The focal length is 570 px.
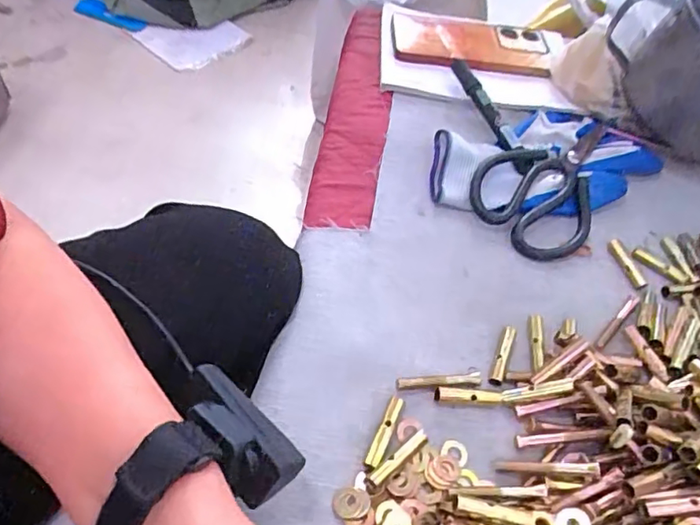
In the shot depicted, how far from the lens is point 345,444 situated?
331 mm

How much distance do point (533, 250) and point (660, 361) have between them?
4.50 inches

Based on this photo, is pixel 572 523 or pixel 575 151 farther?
pixel 575 151

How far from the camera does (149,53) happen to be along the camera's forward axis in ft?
3.637

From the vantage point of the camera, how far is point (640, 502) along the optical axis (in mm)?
307

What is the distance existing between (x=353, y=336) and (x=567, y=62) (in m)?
0.339

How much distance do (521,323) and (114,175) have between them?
860 millimetres

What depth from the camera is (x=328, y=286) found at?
1.296ft

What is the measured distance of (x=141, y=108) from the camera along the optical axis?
1.061 metres

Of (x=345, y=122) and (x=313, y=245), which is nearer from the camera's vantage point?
(x=313, y=245)

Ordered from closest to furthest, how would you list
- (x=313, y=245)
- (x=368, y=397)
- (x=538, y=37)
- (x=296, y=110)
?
(x=368, y=397) → (x=313, y=245) → (x=538, y=37) → (x=296, y=110)

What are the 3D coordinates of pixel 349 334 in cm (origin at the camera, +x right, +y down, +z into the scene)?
(0.0, 4.7, 37.8)

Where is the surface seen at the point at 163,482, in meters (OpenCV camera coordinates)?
(-0.074, 0.088, 0.228)

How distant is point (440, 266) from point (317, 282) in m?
0.093

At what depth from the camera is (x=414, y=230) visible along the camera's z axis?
0.436 metres

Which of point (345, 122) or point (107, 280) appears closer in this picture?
point (107, 280)

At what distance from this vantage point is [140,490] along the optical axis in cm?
22.6

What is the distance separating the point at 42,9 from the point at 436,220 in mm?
1040

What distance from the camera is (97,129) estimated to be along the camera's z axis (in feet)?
3.370

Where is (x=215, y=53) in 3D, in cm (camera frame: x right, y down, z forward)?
(-26.0, -40.7, 111.2)

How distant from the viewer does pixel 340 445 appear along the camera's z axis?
33.1cm

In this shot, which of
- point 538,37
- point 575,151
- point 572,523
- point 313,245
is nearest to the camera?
point 572,523

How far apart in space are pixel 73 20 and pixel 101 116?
249mm
